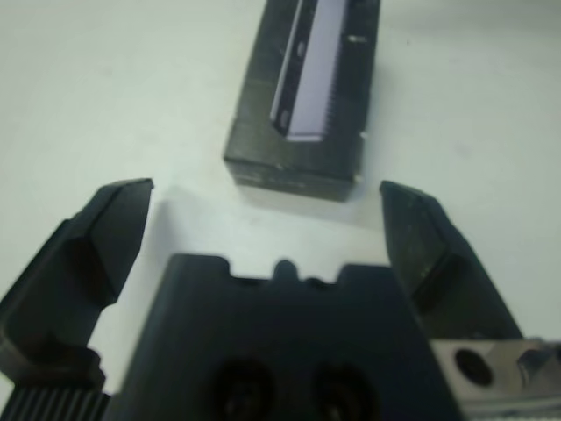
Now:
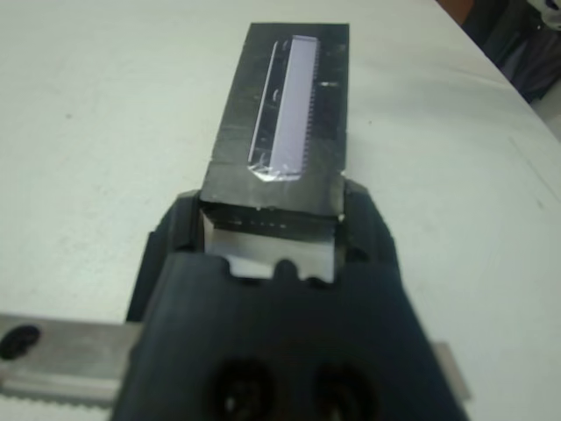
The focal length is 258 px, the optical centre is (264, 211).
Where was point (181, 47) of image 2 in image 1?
out of view
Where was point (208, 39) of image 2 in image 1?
out of view
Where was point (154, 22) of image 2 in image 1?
out of view
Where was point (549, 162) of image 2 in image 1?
out of view
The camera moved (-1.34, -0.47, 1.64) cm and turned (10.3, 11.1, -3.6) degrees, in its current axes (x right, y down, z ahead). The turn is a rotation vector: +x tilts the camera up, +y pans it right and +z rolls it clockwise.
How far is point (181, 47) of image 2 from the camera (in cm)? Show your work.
In image 1: out of view, so can't triangulate
Depth: about 28.4 cm
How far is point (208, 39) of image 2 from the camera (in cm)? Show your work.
In image 1: out of view, so can't triangulate
Depth: about 30.6 cm
